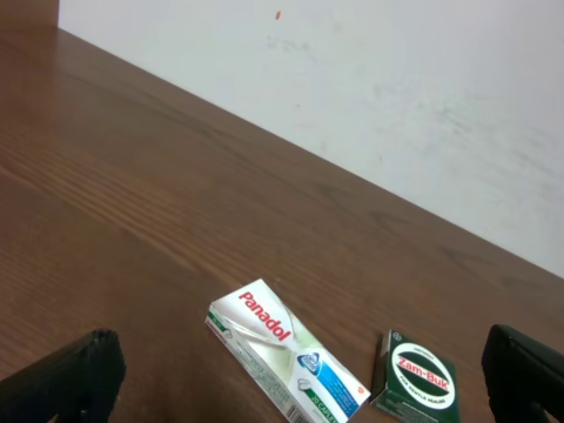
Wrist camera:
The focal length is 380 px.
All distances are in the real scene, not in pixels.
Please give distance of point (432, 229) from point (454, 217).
Roughly 6.1 cm.
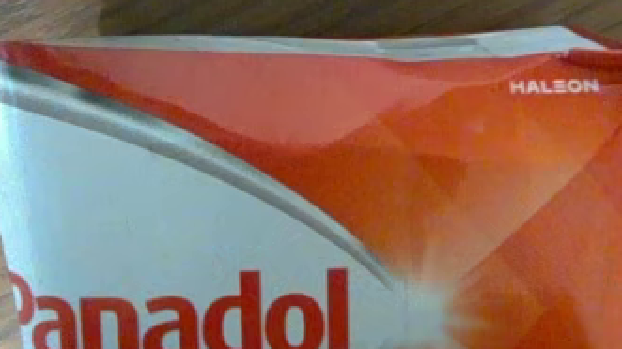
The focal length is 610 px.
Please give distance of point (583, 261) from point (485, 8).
Roughly 4.2 cm.
